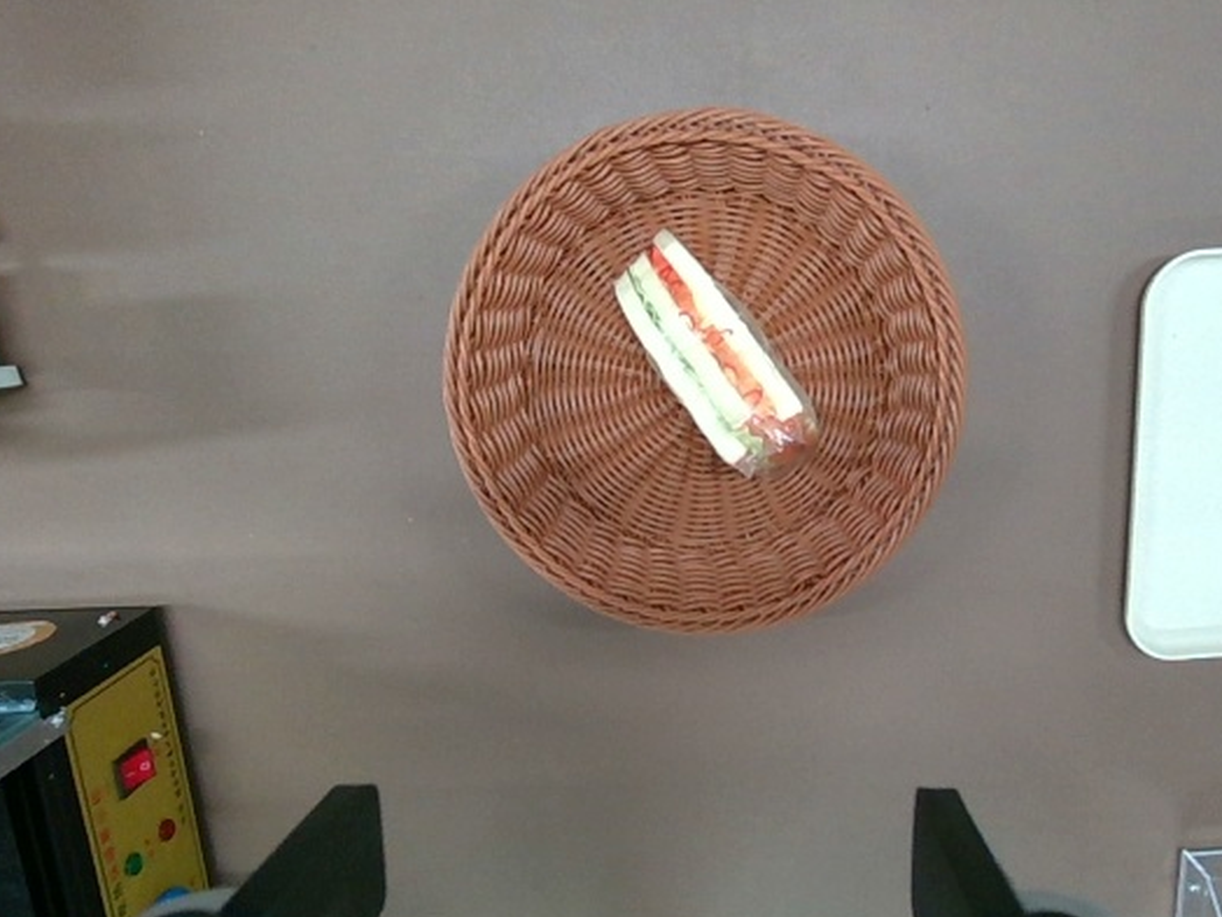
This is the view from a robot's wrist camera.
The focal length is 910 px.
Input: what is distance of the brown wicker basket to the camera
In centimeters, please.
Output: 55.8 cm
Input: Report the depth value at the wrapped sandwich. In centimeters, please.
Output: 45.9 cm
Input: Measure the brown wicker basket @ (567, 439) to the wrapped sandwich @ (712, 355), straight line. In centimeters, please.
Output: 13.9 cm
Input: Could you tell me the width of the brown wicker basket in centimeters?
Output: 29.0 cm
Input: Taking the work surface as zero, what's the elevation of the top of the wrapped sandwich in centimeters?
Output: 13.5 cm
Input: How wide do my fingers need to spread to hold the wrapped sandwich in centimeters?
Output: 5.2 cm
